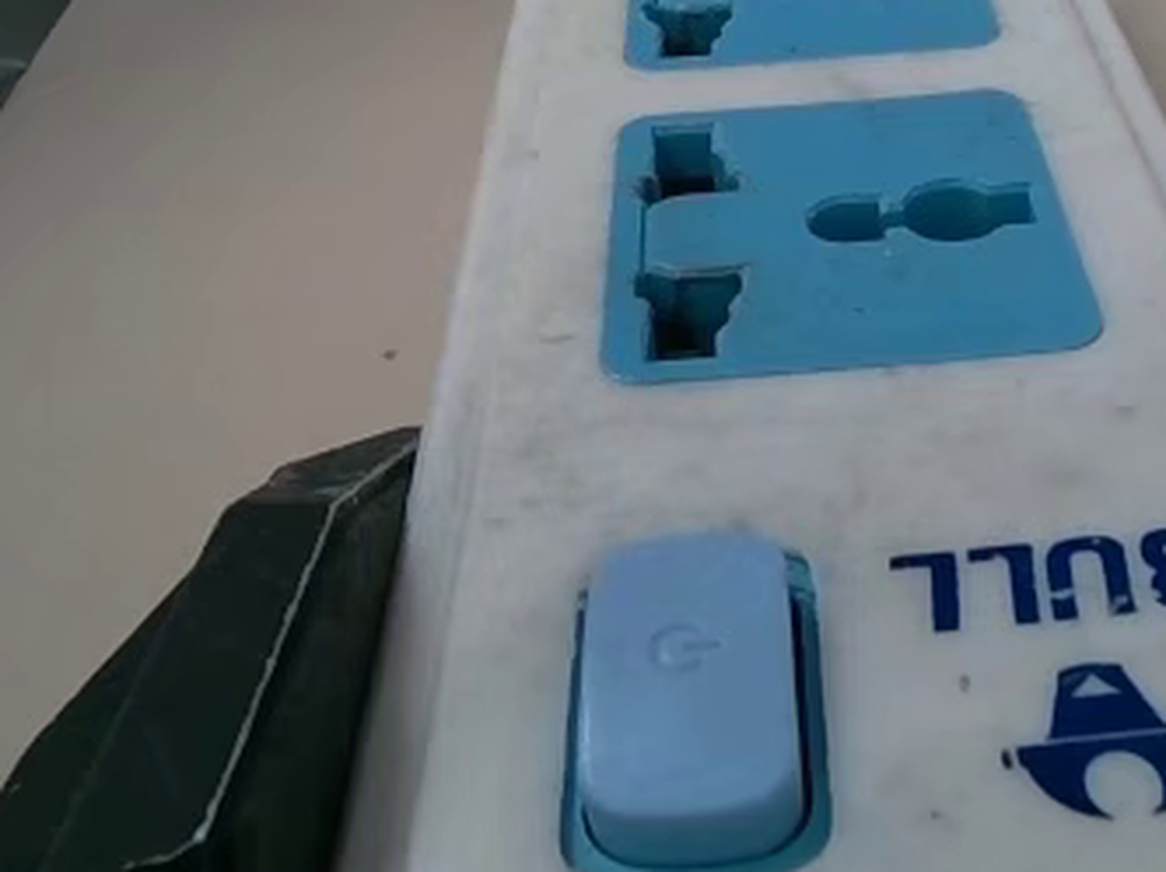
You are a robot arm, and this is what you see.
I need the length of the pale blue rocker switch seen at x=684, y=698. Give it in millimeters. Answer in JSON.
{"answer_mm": 16}
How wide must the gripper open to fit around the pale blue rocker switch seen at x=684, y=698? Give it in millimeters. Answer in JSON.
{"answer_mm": 11}
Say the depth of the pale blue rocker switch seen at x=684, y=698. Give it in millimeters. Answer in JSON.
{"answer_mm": 66}
